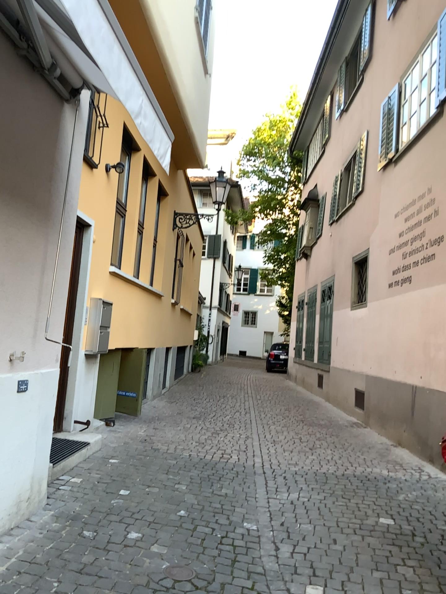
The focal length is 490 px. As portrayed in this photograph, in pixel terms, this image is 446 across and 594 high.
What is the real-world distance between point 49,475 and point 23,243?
78.7 inches

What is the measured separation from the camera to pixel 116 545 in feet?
10.1

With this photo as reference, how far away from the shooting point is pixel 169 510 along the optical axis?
12.3 feet

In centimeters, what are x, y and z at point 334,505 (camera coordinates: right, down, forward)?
(96, 184, 422)

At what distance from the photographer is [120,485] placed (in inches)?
162

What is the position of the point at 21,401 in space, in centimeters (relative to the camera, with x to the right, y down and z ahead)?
(-127, 70, 313)

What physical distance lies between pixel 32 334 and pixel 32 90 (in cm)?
152

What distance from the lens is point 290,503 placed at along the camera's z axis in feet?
13.8

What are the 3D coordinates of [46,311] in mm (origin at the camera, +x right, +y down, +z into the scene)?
(-1203, 140, 3381)

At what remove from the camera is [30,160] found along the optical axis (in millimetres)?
3053

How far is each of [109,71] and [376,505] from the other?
13.0ft

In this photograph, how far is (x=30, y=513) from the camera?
10.8ft

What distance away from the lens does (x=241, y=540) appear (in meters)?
3.41

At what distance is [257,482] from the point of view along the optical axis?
15.1ft

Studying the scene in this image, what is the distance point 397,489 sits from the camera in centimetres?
465

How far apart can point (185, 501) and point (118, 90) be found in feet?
10.3
